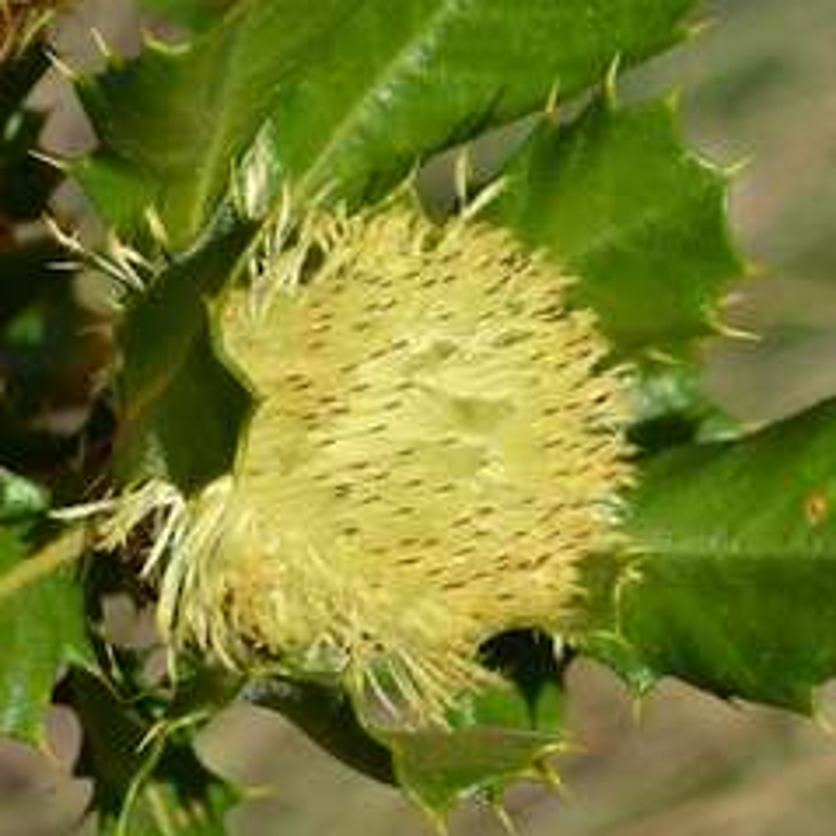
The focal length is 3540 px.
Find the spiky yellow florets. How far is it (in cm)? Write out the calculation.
Position in the image: (397, 459)
Edge pixels: (295, 666), (508, 236)
Apparent span = sqrt((508 - 295)**2 + (666 - 236)**2) = 480 px
Real span ~ 3.7 cm
Depth = focal length * real span / apparent span = 3540 * 3.7 / 480 = 27.3 cm
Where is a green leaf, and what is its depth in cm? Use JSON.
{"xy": [397, 36], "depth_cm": 29.6}
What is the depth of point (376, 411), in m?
0.270
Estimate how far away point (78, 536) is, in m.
0.280
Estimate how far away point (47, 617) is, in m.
0.275
